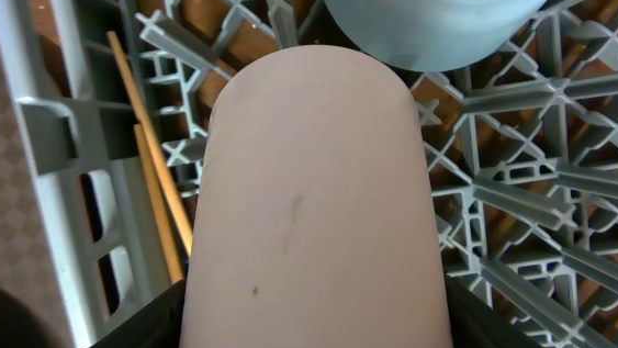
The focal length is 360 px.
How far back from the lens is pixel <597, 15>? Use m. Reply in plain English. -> The camera is 0.220 m from pixel <597, 15>.
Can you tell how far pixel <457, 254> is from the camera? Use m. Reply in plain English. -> Looks like 0.240 m.
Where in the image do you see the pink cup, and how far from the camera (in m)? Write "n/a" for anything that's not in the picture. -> <313, 202>, 0.072 m
